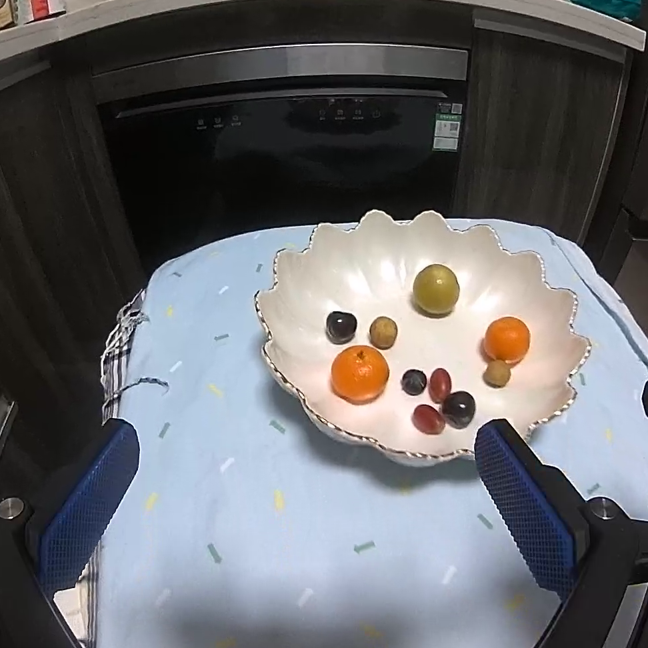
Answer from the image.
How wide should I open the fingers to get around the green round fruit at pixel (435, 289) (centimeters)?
5 centimeters
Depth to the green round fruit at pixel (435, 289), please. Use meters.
0.37 meters
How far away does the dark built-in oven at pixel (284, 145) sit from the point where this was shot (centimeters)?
61 centimeters
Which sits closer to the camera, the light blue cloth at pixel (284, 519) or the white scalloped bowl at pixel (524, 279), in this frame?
the light blue cloth
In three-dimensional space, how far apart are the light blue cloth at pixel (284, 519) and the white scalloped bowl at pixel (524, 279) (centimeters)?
31 centimeters
